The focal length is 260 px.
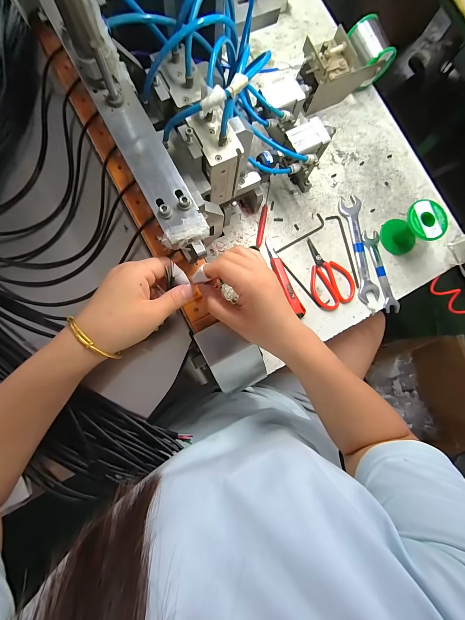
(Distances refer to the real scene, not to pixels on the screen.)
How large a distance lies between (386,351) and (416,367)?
147 millimetres

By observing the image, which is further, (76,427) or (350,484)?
(76,427)

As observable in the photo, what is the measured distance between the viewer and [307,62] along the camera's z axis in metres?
0.435

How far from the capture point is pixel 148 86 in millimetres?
281

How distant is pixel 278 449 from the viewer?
26.6cm

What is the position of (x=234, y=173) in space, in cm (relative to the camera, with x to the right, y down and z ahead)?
(0.2, -16.4, 31.8)

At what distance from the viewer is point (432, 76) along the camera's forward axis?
137.3 centimetres

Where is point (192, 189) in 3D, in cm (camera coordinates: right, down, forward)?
(-4.5, -13.5, 29.7)

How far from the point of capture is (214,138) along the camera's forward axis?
285mm

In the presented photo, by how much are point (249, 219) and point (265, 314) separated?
0.943 feet

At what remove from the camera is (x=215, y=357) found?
0.299m

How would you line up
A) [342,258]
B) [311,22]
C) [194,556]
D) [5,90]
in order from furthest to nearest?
1. [311,22]
2. [342,258]
3. [5,90]
4. [194,556]

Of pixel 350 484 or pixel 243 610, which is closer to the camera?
pixel 243 610

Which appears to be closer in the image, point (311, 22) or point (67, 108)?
point (67, 108)

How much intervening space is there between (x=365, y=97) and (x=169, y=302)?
60.1 centimetres

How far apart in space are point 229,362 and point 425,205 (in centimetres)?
41.2

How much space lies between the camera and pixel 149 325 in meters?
0.242

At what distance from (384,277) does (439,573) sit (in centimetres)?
42.2

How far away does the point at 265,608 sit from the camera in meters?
0.147

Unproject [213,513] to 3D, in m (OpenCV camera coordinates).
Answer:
(-0.014, 0.150, 0.194)

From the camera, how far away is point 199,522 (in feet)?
0.619

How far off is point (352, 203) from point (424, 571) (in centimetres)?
50.1

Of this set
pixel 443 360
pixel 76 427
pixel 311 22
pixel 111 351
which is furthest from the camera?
pixel 443 360
